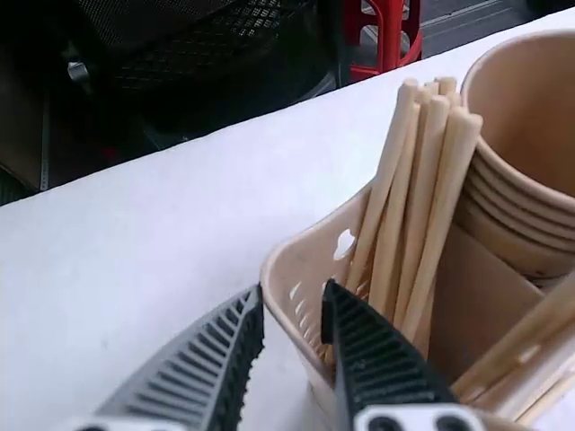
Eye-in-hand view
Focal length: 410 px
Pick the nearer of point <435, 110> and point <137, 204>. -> Point <435, 110>, I think.
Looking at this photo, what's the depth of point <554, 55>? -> It's roughly 13.7 centimeters from the lens.
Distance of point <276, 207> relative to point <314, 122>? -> Somewhere around 8.8 centimeters.
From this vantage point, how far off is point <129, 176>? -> The depth is 34.4 centimeters.
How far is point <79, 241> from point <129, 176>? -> Around 6.6 centimeters, point to point.
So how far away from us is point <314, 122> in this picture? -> Around 35.0 centimeters.
